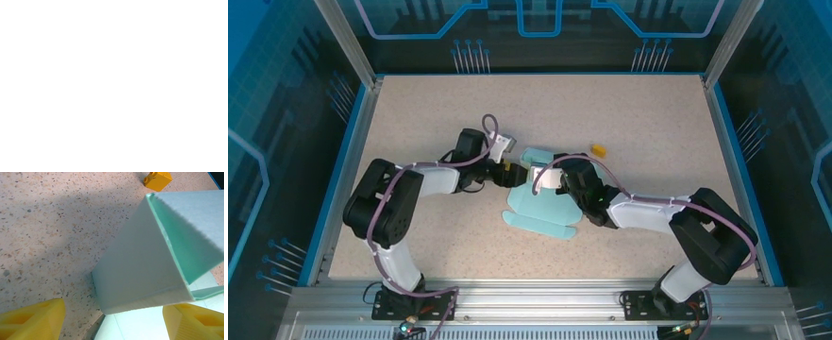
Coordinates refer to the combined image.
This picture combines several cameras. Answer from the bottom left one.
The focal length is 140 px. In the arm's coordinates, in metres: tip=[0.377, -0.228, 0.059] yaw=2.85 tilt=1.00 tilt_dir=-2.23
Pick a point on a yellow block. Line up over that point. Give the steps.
Yellow block: pixel (157, 179)
Spot straight below the gripper: (113, 305)
Offset right in the image ≈ 0.096 m
Offset up in the image ≈ 0.213 m
Image right, in the arm's axes = (cos(yaw), sin(yaw)) = (cos(2.85), sin(2.85)) = (-0.958, 0.287)
Image up, in the arm's axes = (-sin(yaw), cos(yaw)) = (-0.287, -0.958)
Move = offset right × image right + offset up × image up = 0.096 × (-0.958, 0.287) + 0.213 × (-0.287, -0.958) = (-0.153, -0.177) m
New position = tip + move = (0.377, -0.228) + (-0.153, -0.177) = (0.224, -0.405) m
Length of the move = √((-0.153)² + (-0.177)²) = 0.234 m
Lined up before moving (within 0.02 m)? 0.234 ≥ 0.02, so no
